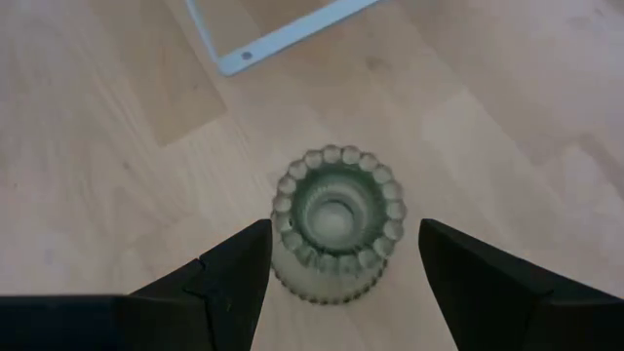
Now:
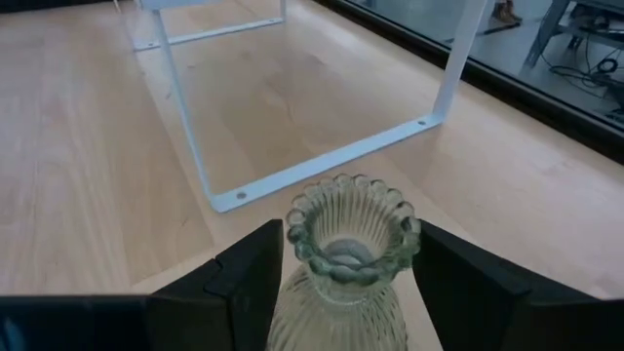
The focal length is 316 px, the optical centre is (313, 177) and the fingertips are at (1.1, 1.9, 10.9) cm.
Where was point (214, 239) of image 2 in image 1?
[226, 105]
